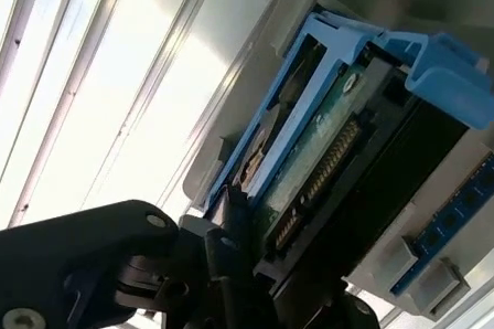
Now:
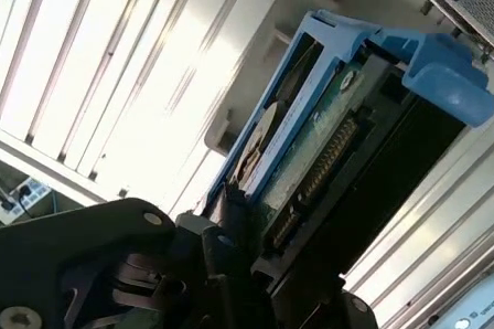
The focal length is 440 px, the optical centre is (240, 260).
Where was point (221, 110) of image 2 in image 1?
[210, 139]
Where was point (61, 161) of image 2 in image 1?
out of view
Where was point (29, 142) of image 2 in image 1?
out of view
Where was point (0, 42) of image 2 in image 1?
out of view
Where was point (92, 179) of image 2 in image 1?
hidden
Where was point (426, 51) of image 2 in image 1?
on the gripper
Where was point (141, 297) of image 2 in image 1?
on the gripper
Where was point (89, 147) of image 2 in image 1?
out of view
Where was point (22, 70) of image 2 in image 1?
out of view
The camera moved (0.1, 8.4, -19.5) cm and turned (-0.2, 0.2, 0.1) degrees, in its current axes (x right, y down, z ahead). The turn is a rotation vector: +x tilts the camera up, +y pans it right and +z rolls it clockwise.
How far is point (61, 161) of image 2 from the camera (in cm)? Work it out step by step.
Same point in image 1: out of view, so can't triangulate
Depth by eye ≈ 51.5 cm
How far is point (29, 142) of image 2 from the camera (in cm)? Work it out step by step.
Same point in image 1: out of view, so can't triangulate
Depth by eye ≈ 50.4 cm
